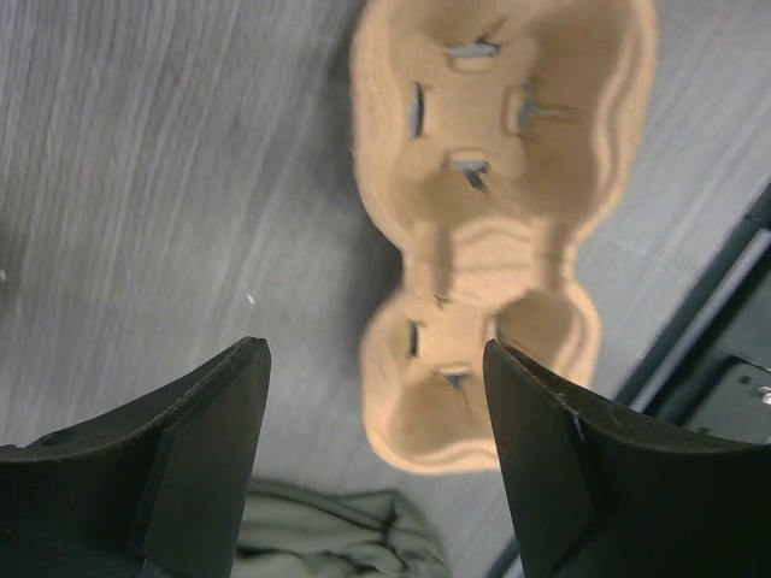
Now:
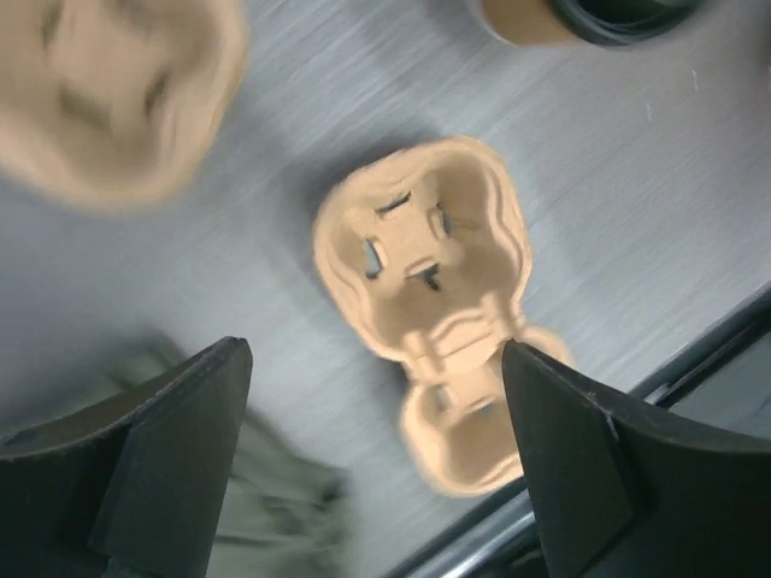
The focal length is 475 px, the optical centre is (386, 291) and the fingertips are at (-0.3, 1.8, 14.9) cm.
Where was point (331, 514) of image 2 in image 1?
[397, 535]
